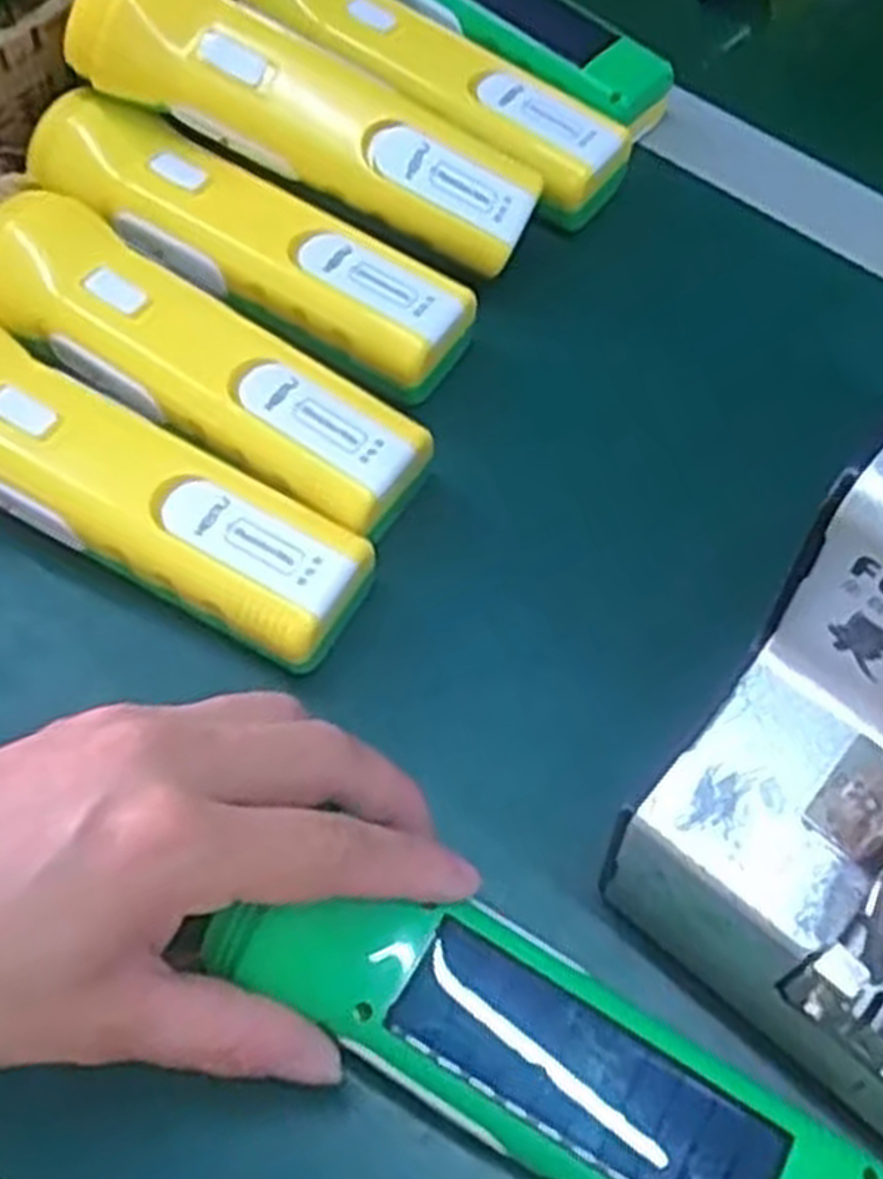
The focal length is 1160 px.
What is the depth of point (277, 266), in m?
0.39
